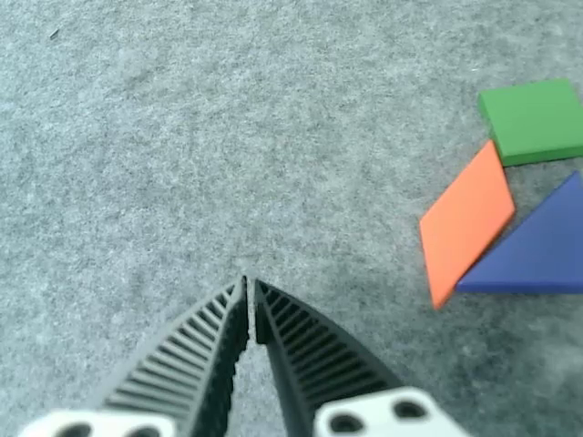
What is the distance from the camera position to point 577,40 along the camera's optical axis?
208mm

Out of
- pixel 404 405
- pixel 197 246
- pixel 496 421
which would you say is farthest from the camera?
pixel 197 246

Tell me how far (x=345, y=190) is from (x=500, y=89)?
89 millimetres

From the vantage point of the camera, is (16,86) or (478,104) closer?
(478,104)

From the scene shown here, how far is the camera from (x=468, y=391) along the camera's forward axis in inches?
6.19

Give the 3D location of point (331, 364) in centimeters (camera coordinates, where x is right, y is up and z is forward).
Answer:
(0.9, -3.2, 9.2)

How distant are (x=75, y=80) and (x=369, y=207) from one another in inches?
7.90

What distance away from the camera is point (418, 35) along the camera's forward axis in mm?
224

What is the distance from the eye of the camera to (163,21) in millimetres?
264

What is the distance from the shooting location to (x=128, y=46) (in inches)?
10.25

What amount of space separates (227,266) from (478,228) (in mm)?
112

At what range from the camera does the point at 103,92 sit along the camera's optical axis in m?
0.25

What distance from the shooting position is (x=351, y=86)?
0.727 ft

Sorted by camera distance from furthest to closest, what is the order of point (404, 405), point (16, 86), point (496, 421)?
1. point (16, 86)
2. point (496, 421)
3. point (404, 405)

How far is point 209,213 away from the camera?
0.21 m

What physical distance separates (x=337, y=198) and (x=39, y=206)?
162 millimetres

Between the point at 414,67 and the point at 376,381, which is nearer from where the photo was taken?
the point at 376,381

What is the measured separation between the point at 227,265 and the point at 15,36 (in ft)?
0.79

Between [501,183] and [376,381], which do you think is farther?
[501,183]

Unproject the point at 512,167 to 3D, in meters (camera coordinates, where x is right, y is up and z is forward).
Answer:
(0.104, 0.024, 0.192)

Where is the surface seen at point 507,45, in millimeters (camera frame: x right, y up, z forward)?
(112, 90, 212)

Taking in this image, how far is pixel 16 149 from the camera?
0.806ft

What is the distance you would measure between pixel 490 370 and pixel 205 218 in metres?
0.14
